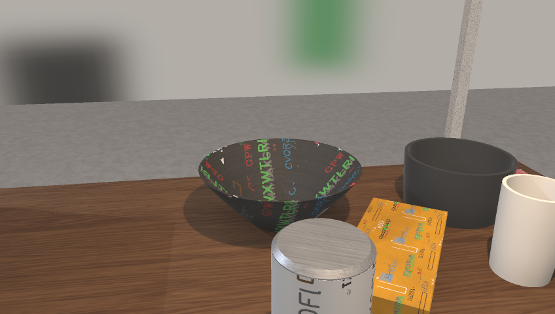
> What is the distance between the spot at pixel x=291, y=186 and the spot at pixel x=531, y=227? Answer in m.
About 0.294 meters
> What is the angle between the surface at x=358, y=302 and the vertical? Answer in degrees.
About 0 degrees
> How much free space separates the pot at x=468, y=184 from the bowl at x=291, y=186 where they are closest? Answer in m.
About 0.068 meters
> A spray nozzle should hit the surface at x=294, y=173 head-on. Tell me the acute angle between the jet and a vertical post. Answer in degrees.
About 49 degrees
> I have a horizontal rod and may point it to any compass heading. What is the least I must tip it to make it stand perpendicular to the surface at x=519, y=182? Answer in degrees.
About 1 degree
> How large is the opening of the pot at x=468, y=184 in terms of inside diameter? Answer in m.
About 0.127 meters
